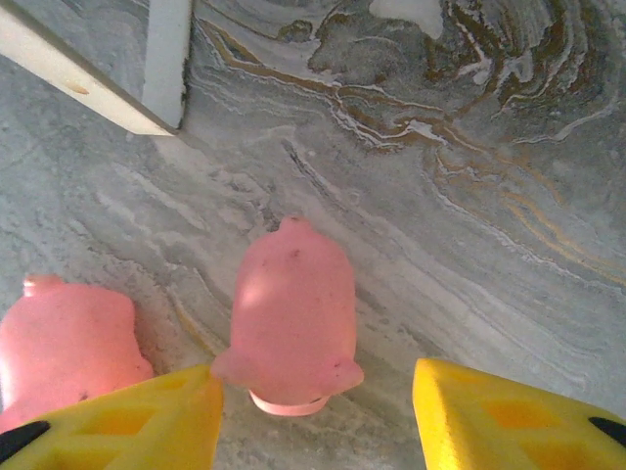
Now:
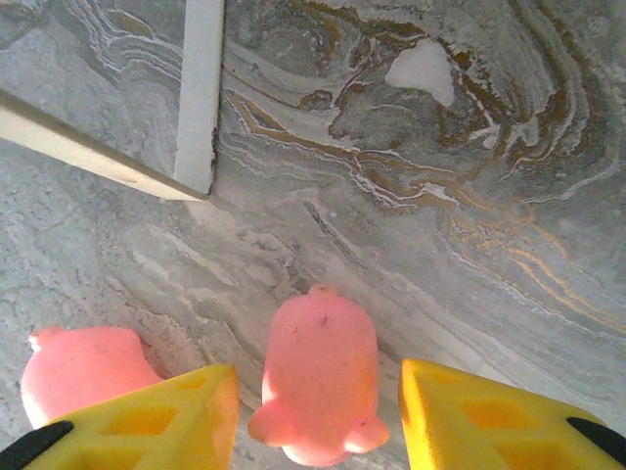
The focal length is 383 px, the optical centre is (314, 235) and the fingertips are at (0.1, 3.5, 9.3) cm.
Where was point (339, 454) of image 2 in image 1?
[309, 397]
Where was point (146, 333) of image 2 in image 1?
[110, 279]
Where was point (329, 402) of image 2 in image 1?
[299, 342]
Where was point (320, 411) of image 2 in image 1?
[290, 353]
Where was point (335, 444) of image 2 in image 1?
[306, 386]
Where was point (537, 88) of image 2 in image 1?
[532, 20]
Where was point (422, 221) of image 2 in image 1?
[406, 161]
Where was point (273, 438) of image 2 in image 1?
[238, 381]
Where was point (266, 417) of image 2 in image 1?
[232, 359]
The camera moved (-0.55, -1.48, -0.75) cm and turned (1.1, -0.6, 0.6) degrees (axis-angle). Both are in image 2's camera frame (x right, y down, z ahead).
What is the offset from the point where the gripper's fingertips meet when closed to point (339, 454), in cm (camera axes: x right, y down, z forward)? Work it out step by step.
In image 1: (309, 397)
Lens distortion: small
With the camera's turn undone = (309, 397) rotated by (-1.1, 0.6, -0.6) degrees = (315, 406)
Shift in y = 406 - 454 = -48 px
Pixels from centre = 406 - 235 = 171 px
Depth = (focal length * move down - pixels from centre * move ahead) / shift = (383 * (-1.48) - 171 * (-0.75)) / (-48) = (-566.84 - (-128.25)) / (-48) = -438.59 / (-48) = 9.1 cm
Right of the camera = (x - centre x) * depth / focal length = (339 - 314) * 9.1 / 383 = 0.6 cm
Down from the camera = (y - centre y) * depth / focal length = (454 - 235) * 9.1 / 383 = 5.2 cm
Offset = (right, down, depth) - fingertips = (0.6, 5.2, 9.1) - (0.1, 3.5, 9.3) = (0.5, 1.7, -0.2) cm
Between the fingers? maybe
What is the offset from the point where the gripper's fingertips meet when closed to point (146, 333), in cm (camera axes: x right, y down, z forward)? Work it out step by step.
In image 1: (110, 279)
Lens distortion: small
With the camera's turn undone = (110, 279) rotated by (-1.1, 0.6, -0.6) degrees = (115, 288)
Shift in y = 288 - 333 = -45 px
Pixels from centre = 288 - 235 = 53 px
Depth = (focal length * move down - pixels from centre * move ahead) / shift = (383 * (-1.48) - 53 * (-0.75)) / (-45) = (-566.84 - (-39.75)) / (-45) = -527.09 / (-45) = 11.7 cm
Right of the camera = (x - centre x) * depth / focal length = (146 - 314) * 11.7 / 383 = -5.1 cm
Down from the camera = (y - centre y) * depth / focal length = (333 - 235) * 11.7 / 383 = 3.0 cm
Offset = (right, down, depth) - fingertips = (-5.1, 3.0, 11.7) - (0.1, 3.5, 9.3) = (-5.2, -0.5, 2.4) cm
Between the fingers? no
